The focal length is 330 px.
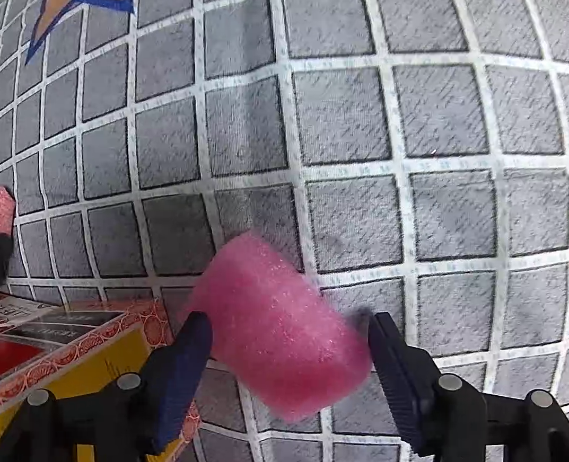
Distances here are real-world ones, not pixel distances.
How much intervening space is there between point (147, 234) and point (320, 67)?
101mm

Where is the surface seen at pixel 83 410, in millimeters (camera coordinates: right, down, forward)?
(-53, 47, 64)

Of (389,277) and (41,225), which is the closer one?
(389,277)

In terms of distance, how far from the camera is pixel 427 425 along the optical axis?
63 mm

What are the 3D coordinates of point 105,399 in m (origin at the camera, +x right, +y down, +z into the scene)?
(-0.045, 0.042, 0.065)

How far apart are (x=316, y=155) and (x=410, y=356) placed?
0.076 m

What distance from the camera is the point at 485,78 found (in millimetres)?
98

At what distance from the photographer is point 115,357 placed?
11.0cm

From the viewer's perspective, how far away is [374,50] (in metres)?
0.106

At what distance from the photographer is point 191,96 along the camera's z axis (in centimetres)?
12.5

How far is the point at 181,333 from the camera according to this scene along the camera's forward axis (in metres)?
0.102

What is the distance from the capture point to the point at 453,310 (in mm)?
113

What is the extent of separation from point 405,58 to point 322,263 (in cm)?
8.5

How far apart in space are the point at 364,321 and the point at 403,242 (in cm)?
3.4

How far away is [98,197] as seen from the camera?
0.468 ft

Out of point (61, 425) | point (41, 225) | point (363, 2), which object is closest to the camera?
point (61, 425)

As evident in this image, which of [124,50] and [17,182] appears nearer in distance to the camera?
[124,50]

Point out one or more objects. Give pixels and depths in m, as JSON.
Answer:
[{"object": "pink foam block", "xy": [280, 326], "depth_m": 0.118}]
